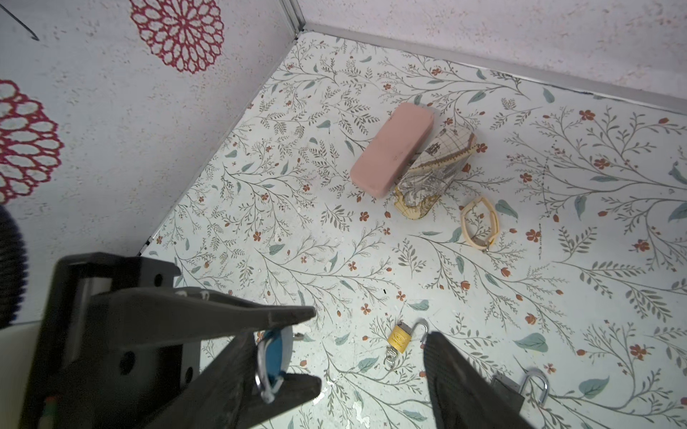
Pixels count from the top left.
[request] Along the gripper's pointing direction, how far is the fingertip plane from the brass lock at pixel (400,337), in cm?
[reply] Roughly 15.3 cm
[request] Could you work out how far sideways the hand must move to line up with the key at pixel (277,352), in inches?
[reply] Left: 1.1 in
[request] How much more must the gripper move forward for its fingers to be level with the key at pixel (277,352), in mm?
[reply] Roughly 8 mm
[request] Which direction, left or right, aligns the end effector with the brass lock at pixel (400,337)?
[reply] Right
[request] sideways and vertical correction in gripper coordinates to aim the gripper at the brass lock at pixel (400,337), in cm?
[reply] Right: 8.2 cm; down: 20.2 cm
